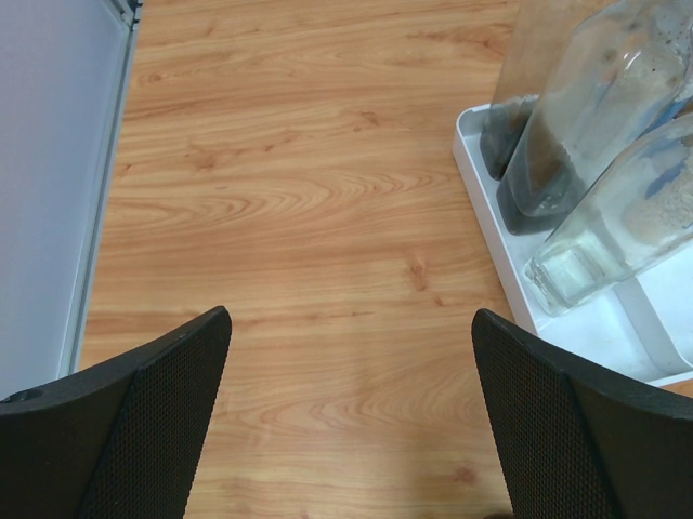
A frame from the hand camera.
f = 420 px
Which way to the white tray @ x=633, y=330 from the tool tip, left or right? Tell me briefly. -> Right for the white tray @ x=633, y=330.
Can you tell how far the white tray @ x=633, y=330 is from the camera (mm)? Tell me briefly. -> It's roughly 349mm from the lens.
